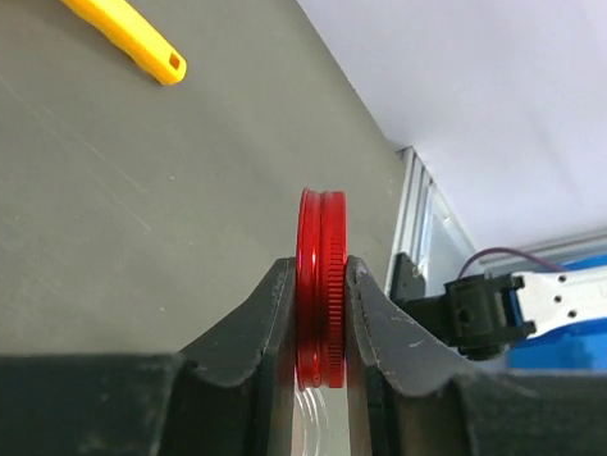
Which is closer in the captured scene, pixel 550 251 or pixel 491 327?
pixel 491 327

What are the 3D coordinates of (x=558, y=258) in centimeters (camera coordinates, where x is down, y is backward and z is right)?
(5.2, -85.2, 44.1)

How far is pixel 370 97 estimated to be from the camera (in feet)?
2.410

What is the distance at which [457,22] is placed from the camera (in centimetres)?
62.4

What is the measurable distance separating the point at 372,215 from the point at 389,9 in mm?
269

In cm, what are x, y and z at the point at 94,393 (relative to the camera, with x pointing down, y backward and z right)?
(1.1, -3.4, -1.4)

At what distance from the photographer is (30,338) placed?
277mm

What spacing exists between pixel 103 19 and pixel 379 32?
0.422 m

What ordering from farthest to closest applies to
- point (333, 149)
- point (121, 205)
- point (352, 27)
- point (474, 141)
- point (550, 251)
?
point (550, 251)
point (474, 141)
point (352, 27)
point (333, 149)
point (121, 205)

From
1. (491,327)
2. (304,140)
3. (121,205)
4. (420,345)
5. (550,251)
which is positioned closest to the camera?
(420,345)

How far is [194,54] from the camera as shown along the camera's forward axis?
0.439m

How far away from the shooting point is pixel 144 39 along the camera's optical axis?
354 mm

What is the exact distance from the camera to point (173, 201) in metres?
0.381

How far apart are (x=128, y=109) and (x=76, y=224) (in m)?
0.101

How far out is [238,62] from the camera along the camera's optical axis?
1.606 ft

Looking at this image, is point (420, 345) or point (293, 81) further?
point (293, 81)

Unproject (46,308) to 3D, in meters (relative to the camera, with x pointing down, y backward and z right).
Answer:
(0.045, -0.288, -0.146)

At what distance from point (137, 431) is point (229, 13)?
52.3cm

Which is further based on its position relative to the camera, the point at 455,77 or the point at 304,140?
the point at 455,77

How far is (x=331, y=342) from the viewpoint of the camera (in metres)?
0.131

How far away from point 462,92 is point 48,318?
0.600 meters

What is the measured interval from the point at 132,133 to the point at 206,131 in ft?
0.257

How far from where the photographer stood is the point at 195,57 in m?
0.440
